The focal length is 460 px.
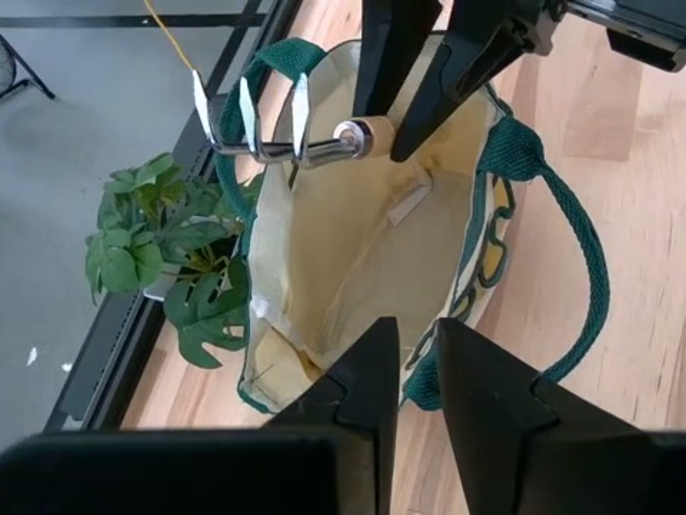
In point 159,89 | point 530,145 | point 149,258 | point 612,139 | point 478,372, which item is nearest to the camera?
point 478,372

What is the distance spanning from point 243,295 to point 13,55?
2.48 m

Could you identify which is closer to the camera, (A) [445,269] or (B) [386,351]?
(B) [386,351]

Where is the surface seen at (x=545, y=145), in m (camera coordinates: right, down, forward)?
(0.157, -0.087, 0.350)

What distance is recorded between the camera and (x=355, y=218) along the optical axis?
1.121 ft

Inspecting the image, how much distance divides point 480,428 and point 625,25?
15.7 centimetres

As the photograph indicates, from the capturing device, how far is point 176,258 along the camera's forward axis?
0.936 feet

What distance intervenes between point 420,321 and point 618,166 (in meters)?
0.18

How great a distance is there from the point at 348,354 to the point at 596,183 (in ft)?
1.02

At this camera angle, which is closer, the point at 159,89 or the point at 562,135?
the point at 562,135

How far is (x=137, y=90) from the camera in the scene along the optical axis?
2.00 meters

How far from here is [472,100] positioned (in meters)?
0.25

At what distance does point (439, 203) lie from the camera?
1.178ft

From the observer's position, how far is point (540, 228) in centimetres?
32.7

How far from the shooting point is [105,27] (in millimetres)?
2261

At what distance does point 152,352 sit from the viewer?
411 millimetres

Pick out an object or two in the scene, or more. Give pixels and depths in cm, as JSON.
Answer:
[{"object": "bag", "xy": [346, 258], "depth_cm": 35.3}]

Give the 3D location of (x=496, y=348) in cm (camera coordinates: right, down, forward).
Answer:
(2.9, 1.7, 8.4)
